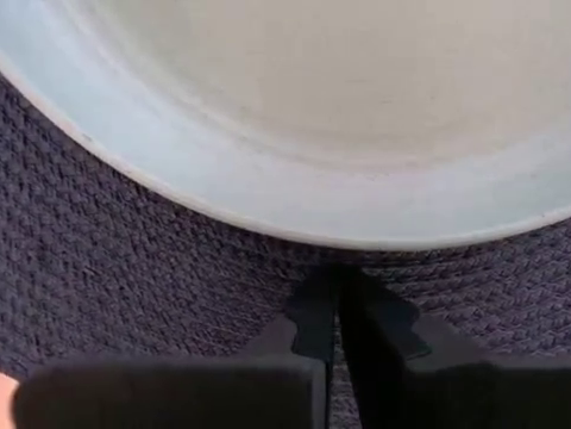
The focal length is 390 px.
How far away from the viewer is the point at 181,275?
0.370ft

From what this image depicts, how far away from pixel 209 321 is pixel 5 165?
0.071m

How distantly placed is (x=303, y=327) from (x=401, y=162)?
0.060 meters

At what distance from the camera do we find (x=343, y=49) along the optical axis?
0.101 meters

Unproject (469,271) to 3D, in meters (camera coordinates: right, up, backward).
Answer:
(0.053, -0.016, -0.108)

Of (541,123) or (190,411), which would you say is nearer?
(190,411)

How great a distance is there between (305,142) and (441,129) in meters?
0.038

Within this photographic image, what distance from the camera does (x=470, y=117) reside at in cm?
10.4

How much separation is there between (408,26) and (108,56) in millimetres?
78

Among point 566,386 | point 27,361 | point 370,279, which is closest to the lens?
point 566,386

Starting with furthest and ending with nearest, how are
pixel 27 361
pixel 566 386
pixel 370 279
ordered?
pixel 27 361 → pixel 370 279 → pixel 566 386

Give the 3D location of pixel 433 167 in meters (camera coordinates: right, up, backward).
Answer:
(0.042, 0.013, -0.106)

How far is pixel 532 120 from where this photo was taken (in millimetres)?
103

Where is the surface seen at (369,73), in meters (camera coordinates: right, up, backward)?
(0.023, 0.038, -0.102)

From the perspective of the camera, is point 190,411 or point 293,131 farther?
point 293,131

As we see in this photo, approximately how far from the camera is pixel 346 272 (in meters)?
0.098

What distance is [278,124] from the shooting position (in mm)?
107

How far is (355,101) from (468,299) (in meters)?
0.066

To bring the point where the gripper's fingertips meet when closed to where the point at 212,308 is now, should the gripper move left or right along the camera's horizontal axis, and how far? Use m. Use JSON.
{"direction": "left", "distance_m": 0.037}

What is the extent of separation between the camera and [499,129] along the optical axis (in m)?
0.104

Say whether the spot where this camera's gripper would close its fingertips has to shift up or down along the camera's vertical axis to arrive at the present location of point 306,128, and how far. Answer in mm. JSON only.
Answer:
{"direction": "up", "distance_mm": 44}

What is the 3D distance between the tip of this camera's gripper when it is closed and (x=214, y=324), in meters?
0.040

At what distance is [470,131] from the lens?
4.10 inches

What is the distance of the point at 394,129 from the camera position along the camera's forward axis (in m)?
0.106

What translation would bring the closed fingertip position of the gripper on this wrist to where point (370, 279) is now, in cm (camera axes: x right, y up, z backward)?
(0.5, 0.5, 1.7)

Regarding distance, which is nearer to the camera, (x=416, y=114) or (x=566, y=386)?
(x=566, y=386)

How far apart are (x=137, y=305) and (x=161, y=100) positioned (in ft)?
0.194
